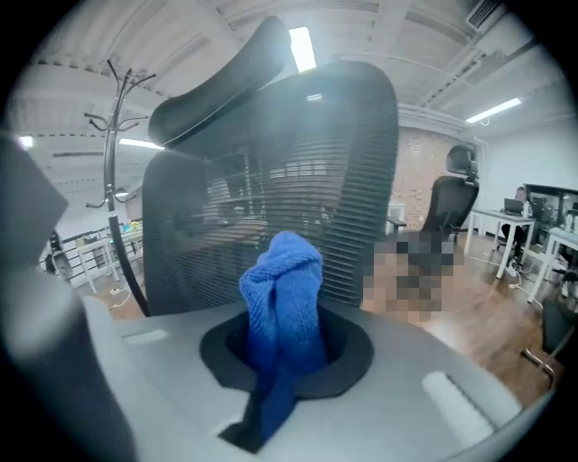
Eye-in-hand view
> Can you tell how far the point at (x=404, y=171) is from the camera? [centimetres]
Approximately 207.8 cm
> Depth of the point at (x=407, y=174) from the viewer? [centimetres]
Approximately 206.4 cm
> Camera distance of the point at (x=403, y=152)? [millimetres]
Approximately 2000 mm
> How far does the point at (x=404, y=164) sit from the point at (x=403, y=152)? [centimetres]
Approximately 23.9 cm
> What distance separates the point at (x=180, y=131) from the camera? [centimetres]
Approximately 18.9 cm
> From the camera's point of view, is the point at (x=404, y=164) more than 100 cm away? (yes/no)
Yes
